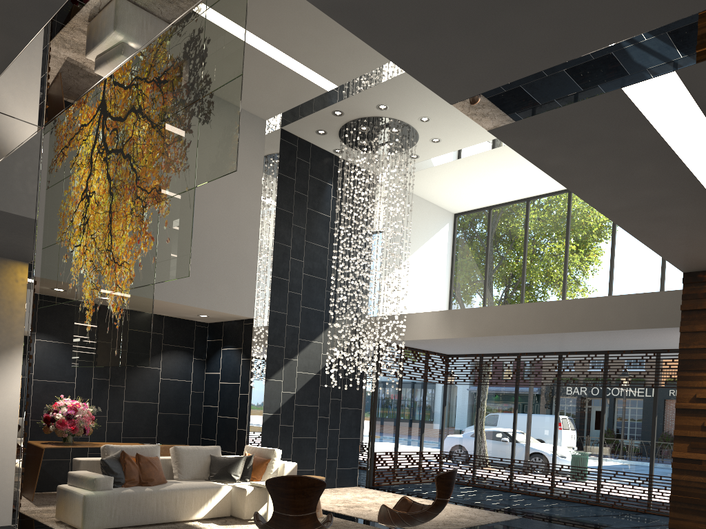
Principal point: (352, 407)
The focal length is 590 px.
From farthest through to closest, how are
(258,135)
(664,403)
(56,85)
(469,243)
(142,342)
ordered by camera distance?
(469,243)
(664,403)
(258,135)
(142,342)
(56,85)

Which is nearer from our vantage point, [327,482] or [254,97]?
[254,97]

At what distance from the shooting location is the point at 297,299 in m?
10.0

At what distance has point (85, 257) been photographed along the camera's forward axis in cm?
492

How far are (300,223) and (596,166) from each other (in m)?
7.43

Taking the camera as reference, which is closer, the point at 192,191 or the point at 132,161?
the point at 192,191

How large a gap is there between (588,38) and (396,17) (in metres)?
0.68

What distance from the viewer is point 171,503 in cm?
677

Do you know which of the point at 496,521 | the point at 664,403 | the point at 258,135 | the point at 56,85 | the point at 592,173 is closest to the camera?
the point at 56,85

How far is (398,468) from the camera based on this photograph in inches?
471

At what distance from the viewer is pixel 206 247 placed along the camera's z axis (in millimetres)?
8720

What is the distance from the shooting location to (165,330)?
970 centimetres

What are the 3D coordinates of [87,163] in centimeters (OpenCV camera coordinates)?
(-222, -204, 498)

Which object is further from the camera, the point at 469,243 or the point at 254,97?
the point at 469,243

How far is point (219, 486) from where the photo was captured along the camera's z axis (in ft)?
23.8

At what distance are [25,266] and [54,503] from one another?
5426 mm

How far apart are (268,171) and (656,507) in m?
8.44

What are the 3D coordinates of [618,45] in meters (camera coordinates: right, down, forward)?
(0.95, -1.29, 2.12)

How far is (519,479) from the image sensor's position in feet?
38.6

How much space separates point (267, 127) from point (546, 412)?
7117 mm

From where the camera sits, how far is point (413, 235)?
39.9ft

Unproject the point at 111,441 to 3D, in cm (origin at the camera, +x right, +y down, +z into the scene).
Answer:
(-371, 52, 913)

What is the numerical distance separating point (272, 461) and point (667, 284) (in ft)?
24.1
